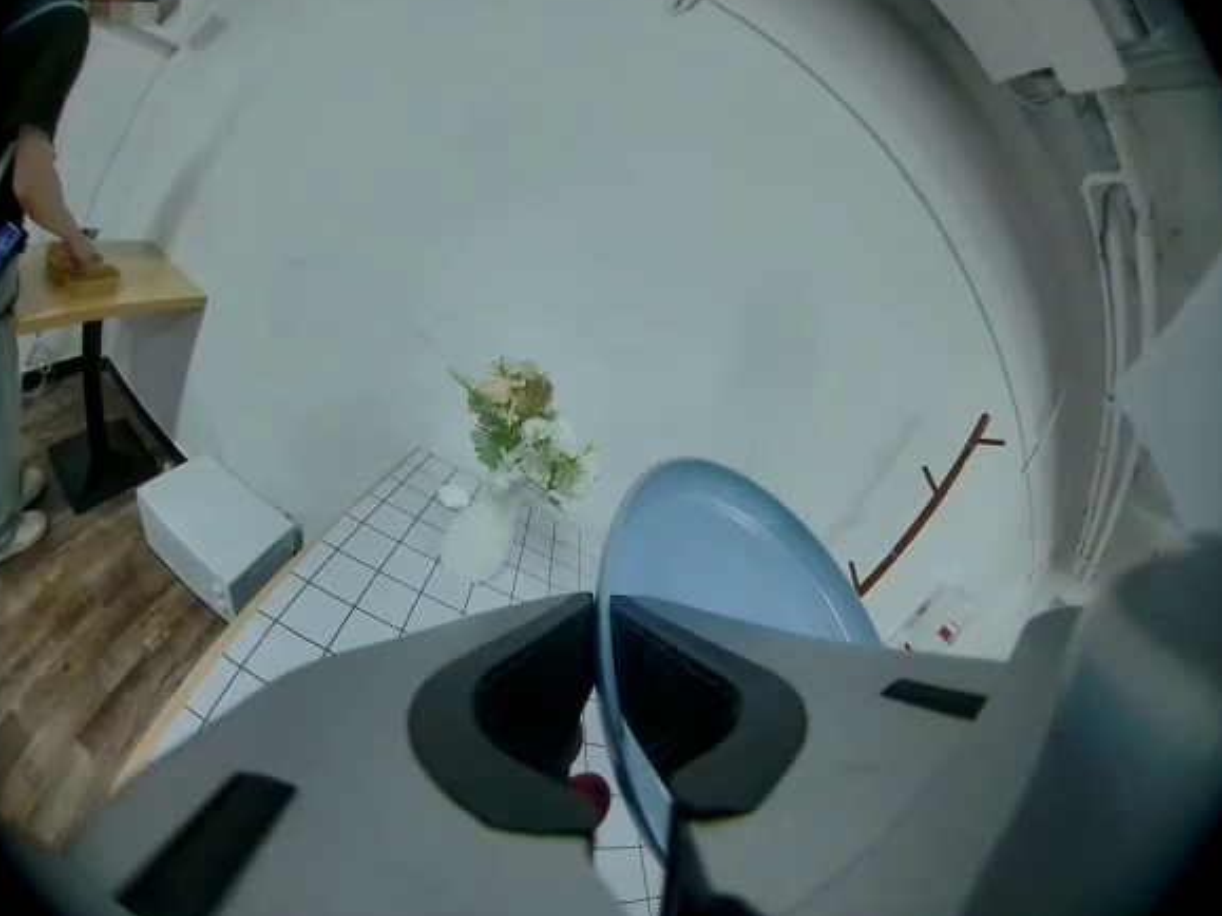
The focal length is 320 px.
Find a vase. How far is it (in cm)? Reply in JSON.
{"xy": [480, 535], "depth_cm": 41.6}
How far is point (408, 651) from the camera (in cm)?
6.1
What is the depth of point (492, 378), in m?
0.374
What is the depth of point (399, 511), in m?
0.475
